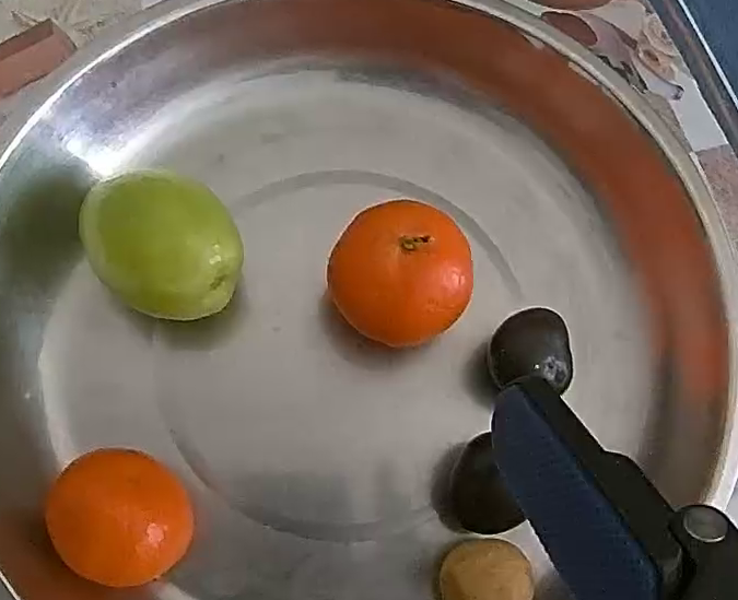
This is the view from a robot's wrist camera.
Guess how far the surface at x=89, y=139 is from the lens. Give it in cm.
It's about 19.0 cm away.
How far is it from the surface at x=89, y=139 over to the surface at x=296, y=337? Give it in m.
Somewhere around 0.089 m.
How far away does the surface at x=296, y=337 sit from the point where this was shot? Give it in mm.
The depth is 198 mm.
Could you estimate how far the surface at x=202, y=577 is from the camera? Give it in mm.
It's about 171 mm away.
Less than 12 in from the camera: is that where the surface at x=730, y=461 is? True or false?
True
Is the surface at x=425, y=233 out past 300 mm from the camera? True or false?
False
